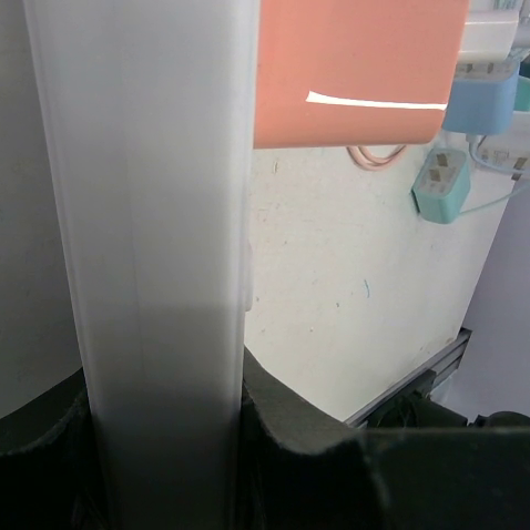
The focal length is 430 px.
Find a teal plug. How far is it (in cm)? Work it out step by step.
Pixel: (441, 186)
Endpoints: (428, 219), (457, 150)
Apparent span = √((457 - 428)² + (219 - 150)²) = 75 px
True span ≈ 5.5 cm
Distance from the camera = focal length · true span / apparent span = 430 · 5.5 / 75 = 31.5 cm
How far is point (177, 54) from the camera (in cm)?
5.7
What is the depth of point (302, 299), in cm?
25.5
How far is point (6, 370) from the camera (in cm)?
13.0
